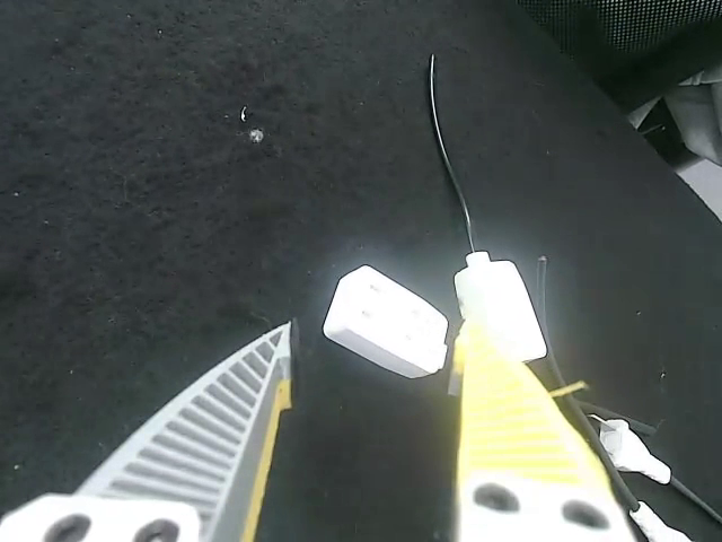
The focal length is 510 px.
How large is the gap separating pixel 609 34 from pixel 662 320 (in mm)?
285

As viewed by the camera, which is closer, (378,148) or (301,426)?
(301,426)

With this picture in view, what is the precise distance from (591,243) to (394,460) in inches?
7.16

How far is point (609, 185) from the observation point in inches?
12.98

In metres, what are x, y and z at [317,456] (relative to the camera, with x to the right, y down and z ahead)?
(-0.011, 0.071, 0.190)

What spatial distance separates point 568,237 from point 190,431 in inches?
10.17

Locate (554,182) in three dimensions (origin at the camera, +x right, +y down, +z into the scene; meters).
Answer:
(0.123, -0.048, 0.307)

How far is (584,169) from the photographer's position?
325 millimetres

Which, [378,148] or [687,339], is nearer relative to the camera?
[378,148]

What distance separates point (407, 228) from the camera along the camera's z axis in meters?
0.245

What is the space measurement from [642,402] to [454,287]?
0.406 feet

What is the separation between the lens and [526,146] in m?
0.308

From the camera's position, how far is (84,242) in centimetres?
18.1

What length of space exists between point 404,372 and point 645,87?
46.5 cm

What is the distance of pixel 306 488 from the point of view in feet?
0.605

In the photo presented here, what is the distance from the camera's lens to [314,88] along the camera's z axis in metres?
0.252

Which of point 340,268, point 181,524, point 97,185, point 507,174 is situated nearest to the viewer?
point 181,524

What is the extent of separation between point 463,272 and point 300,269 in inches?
3.04

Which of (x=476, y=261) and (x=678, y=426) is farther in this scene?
(x=678, y=426)

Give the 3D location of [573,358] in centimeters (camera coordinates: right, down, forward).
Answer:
(11.4, 4.8, 26.1)

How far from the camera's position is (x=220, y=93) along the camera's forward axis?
0.747 feet

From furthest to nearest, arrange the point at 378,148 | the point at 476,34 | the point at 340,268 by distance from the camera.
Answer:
the point at 476,34 > the point at 378,148 > the point at 340,268

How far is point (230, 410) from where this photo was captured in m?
0.096
